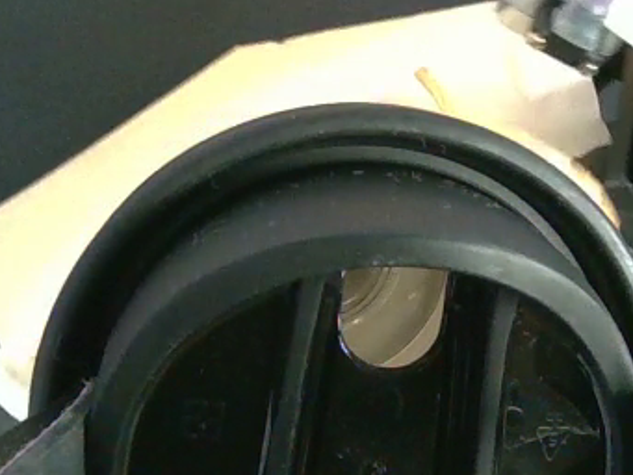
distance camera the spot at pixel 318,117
9.3 centimeters, roughly.

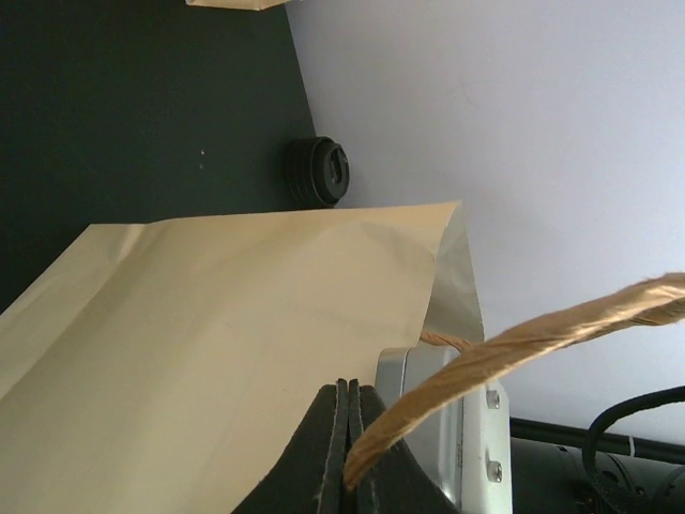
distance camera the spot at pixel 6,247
25.8 centimeters, roughly.

